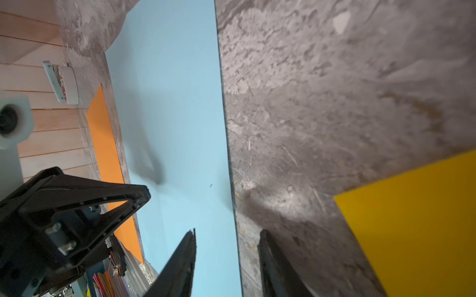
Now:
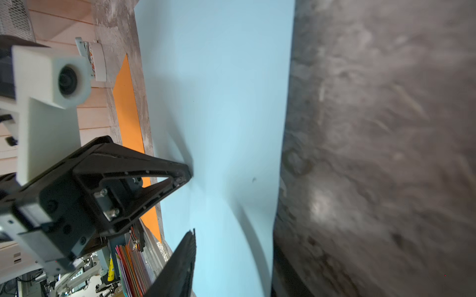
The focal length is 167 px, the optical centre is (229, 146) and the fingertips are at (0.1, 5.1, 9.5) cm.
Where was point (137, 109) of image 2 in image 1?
[113, 134]
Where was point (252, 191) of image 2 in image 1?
[212, 195]
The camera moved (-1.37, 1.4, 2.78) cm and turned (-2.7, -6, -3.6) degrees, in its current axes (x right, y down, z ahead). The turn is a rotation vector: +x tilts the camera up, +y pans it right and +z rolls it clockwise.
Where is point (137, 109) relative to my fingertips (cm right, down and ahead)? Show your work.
Match in image 1: (113, 134)
Lens distortion: small, but non-square pixels can throw off triangulation
Depth by eye ≈ 25.6 cm
Right of the camera ≈ -14.0 cm
Down from the camera ≈ -5.4 cm
From the fingertips = (right, down, depth) - fingertips = (-14.0, -5.4, 25.6) - (0.1, 5.1, 9.5) = (-14.1, -10.5, 16.1) cm
Would closing now pinch that exact spot? no
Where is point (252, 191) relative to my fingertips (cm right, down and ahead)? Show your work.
Match in image 1: (212, 195)
Lens distortion: small
Corrected for the turn = (212, 195) rotated by (2.7, 6, 3.6) degrees = (227, 186)
Disparity in x = 227 - 252 = -25 px
Pixels from centre = 227 - 229 = -2 px
Depth = (focal length × move right - pixels from centre × move ahead) / disparity = (167 × (-1.37) - (-2) × 2.78) / (-25) = (-228.79 - (-5.56)) / (-25) = -223.23 / (-25) = 8.9 cm
Right of the camera ≈ 1.3 cm
Down from the camera ≈ 2.2 cm
From the fingertips = (right, down, depth) - fingertips = (1.3, 2.2, 8.9) - (0.1, 5.1, 9.5) = (1.2, -2.9, -0.6) cm
Would closing now pinch that exact spot? no
